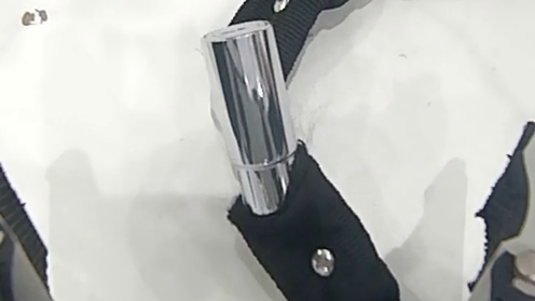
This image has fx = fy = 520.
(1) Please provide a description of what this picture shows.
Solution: A shiny metallic cylinder stands at the end of a black fabric strap fitted with a metal fastener, against a white surface, with other dark straps visible at the edges.
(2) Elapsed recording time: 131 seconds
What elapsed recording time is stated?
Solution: 131 seconds
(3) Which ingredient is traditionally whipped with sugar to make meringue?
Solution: Egg whites
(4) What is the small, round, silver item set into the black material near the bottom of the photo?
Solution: It is a metal fastener that resembles a screw or rivet head.
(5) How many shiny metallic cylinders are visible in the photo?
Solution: There is one shiny metallic cylinder.
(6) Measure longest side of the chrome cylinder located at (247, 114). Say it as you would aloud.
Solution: Five centimetres
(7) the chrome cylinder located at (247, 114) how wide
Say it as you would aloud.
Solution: Two centimetres
